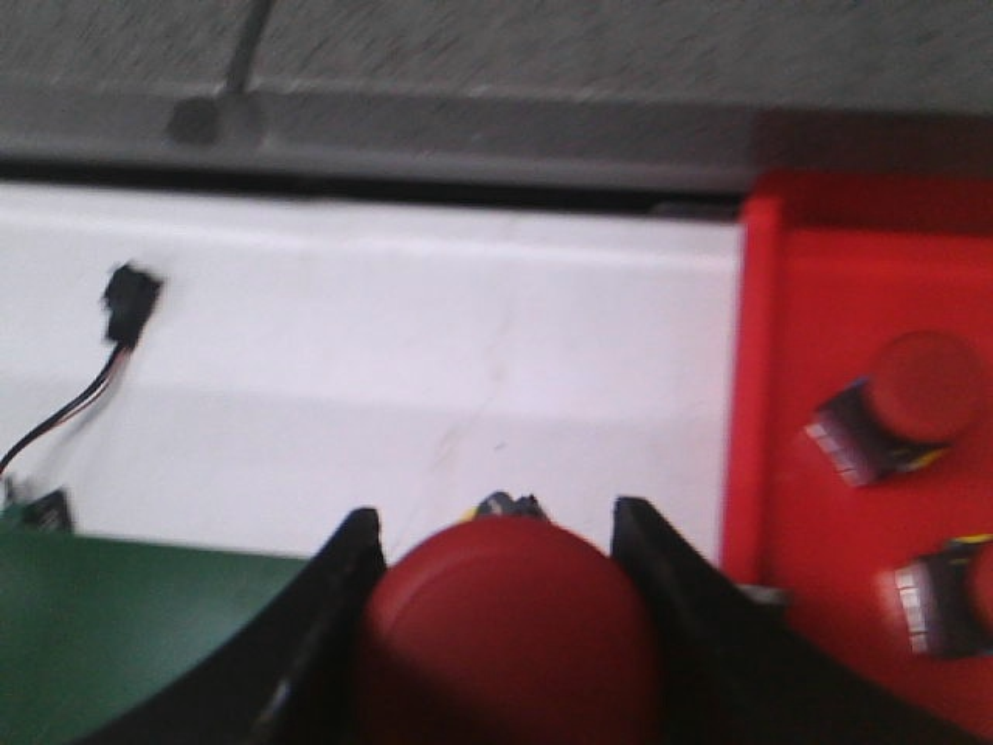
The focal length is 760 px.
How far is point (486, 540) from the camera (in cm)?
8.7
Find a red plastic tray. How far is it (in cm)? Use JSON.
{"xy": [860, 263], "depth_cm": 34.8}
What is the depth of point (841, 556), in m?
0.305
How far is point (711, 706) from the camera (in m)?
0.070
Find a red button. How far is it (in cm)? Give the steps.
Position in the image: (925, 388)
Edges: (925, 332), (925, 441)
Span in pixels = 441 - 332 = 109 px
Actual span: about 3.6 cm
Distance from the camera = focal length * actual span / span in pixels = 760 * 3.6 / 109 = 25.1 cm
